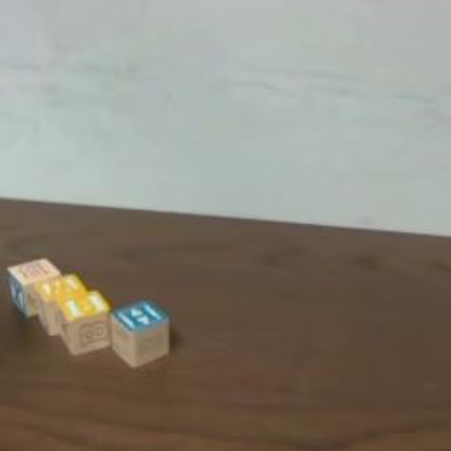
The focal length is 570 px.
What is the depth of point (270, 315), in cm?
45.6
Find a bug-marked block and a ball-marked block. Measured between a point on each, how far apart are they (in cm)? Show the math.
Bug-marked block: at (140, 324), depth ≈ 37.7 cm
Ball-marked block: at (35, 271), depth ≈ 42.2 cm
Offset across the image ≈ 9.7 cm
Depth offset = 42.2 - 37.7 = 4.5 cm
Straight-line distance = √(offset across the image² + depth offset²) = √(9.7² + 4.5²) = 10.7 cm
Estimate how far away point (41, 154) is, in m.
0.58
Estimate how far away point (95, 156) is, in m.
0.58
